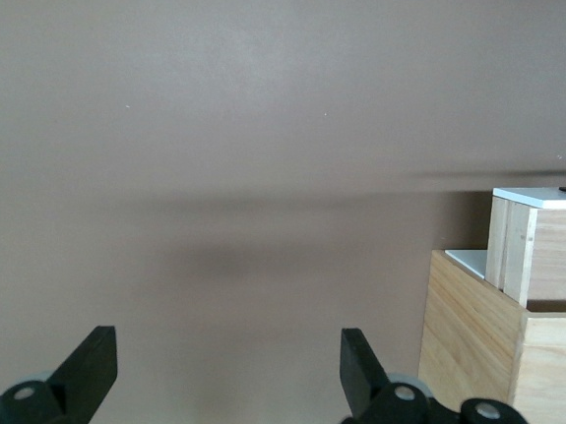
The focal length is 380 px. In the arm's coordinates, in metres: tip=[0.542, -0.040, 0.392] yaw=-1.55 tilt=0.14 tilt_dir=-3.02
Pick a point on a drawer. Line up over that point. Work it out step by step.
Drawer: at (527, 237)
Going straight down, the gripper lands at: (242, 173)
Gap right in the picture ≈ 0.302 m
Gap up in the picture ≈ -0.043 m
Picture right, in the arm's axes = (cos(yaw), sin(yaw)) = (cos(-1.55), sin(-1.55)) = (0.021, -1.000)
Picture up, in the arm's axes = (-sin(yaw), cos(yaw)) = (1.000, 0.021)
Move = gap right × picture right + gap up × picture up = 0.302 × (0.021, -1.000) + (-0.043) × (1.000, 0.021) = (-0.037, -0.303) m
New position = tip + move = (0.542, -0.040) + (-0.037, -0.303) = (0.505, -0.343) m
Length of the move = √((-0.037)² + (-0.303)²) = 0.305 m
Lined up to begin with (within 0.02 m)? 0.305 ≥ 0.02, so no
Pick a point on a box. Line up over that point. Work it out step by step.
Box: at (472, 346)
Going straight down, the gripper lands at: (242, 173)
Gap right in the picture ≈ 0.287 m
Gap up in the picture ≈ -0.203 m
Picture right, in the arm's axes = (cos(yaw), sin(yaw)) = (cos(-1.55), sin(-1.55)) = (0.021, -1.000)
Picture up, in the arm's axes = (-sin(yaw), cos(yaw)) = (1.000, 0.021)
Move = gap right × picture right + gap up × picture up = 0.287 × (0.021, -1.000) + (-0.203) × (1.000, 0.021) = (-0.197, -0.291) m
New position = tip + move = (0.542, -0.040) + (-0.197, -0.291) = (0.345, -0.331) m
Length of the move = √((-0.197)² + (-0.291)²) = 0.351 m
Lined up to begin with (within 0.02 m)? 0.351 ≥ 0.02, so no
